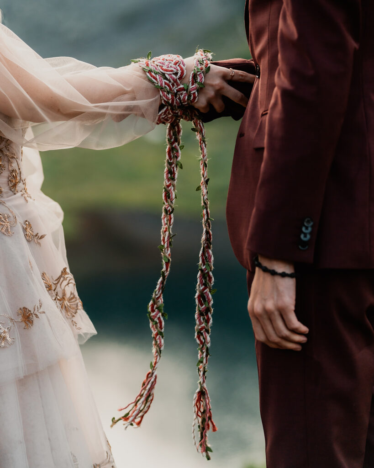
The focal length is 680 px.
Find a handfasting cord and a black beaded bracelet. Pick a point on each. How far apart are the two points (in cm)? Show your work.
Handfasting cord: at (172, 116), depth ≈ 121.0 cm
Black beaded bracelet: at (271, 270), depth ≈ 94.8 cm
Offset in the image plane ≈ 29.6 cm
Depth offset = 121.0 − 94.8 = 26.2 cm
Straight-line distance = √(offset in the image plane² + depth offset²) = √(29.6² + 26.2²) = 39.5 cm
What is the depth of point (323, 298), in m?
0.961
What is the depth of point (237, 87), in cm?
120.0
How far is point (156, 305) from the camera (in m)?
1.205
